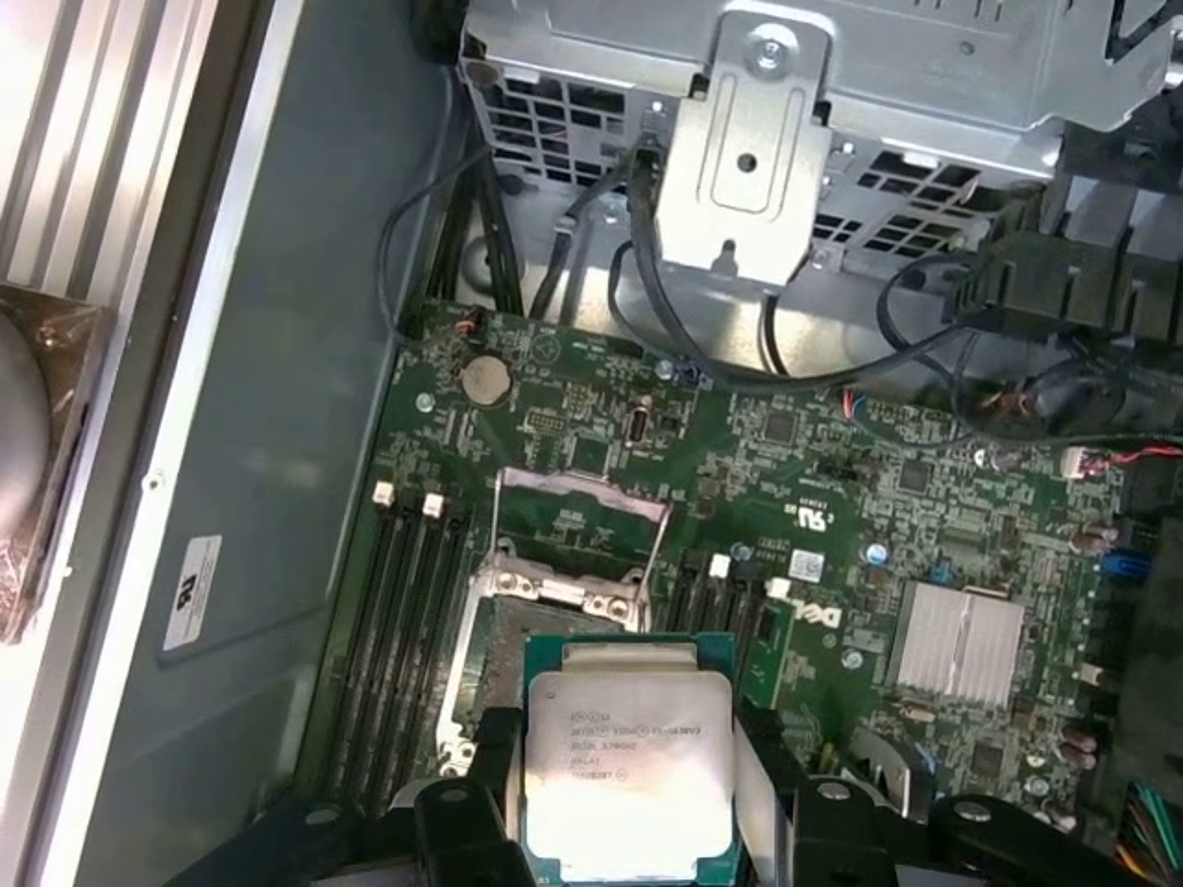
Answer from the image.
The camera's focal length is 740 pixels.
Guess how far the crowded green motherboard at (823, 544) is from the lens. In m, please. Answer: Roughly 0.30 m
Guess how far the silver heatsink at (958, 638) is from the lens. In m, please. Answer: Roughly 0.29 m
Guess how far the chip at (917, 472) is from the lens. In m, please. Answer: Roughly 0.30 m
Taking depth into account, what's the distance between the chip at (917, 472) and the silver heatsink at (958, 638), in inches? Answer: Roughly 3 in
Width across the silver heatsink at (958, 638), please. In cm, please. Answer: Roughly 5 cm
